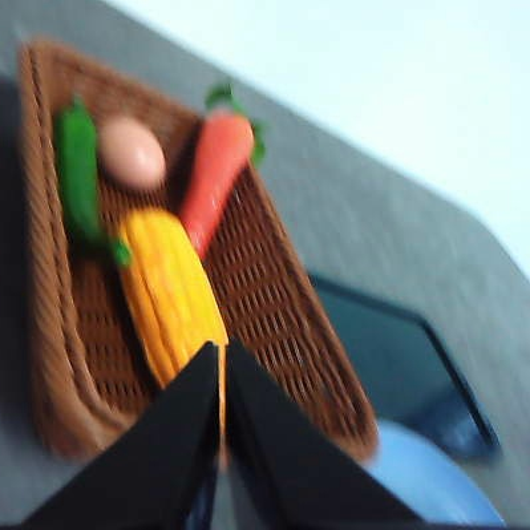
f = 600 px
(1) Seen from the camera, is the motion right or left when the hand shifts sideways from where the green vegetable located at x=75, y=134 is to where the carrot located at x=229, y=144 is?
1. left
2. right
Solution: 2
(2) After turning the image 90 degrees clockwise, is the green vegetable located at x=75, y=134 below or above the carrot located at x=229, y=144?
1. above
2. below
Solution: 1
